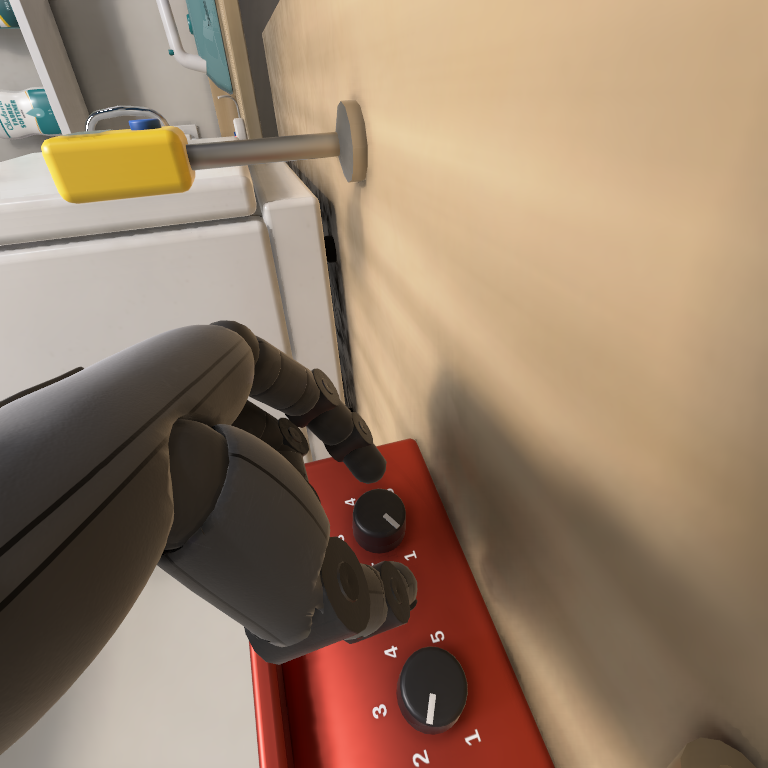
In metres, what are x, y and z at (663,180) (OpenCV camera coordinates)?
(0.045, -0.033, 0.072)

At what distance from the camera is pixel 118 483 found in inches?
2.51

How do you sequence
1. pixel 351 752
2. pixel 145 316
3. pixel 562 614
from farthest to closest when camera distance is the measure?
pixel 145 316, pixel 351 752, pixel 562 614

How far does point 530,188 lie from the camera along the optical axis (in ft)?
0.35

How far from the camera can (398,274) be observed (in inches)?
8.87

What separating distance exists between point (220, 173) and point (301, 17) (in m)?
0.13

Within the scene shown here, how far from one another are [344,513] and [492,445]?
0.10 meters

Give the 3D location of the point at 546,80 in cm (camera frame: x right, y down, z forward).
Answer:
(3.4, -6.4, 9.3)

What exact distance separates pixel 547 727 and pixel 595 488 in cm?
11.4

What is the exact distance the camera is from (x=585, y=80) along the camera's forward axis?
0.08m

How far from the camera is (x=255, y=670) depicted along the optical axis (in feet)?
0.55

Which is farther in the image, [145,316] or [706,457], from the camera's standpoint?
[145,316]

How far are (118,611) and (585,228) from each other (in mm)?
105

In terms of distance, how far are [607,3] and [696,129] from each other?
0.03 metres

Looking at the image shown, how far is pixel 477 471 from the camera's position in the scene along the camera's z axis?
6.91 inches

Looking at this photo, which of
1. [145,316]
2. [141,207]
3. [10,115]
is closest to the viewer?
[141,207]

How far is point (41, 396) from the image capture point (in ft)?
0.24

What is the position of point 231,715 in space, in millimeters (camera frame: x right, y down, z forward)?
(-142, 308, 413)

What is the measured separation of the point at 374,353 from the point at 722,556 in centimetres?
26.1

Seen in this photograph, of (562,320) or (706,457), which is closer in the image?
(706,457)

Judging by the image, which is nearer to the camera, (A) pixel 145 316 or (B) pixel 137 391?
(B) pixel 137 391

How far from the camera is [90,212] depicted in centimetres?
30.7

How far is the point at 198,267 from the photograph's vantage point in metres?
0.34
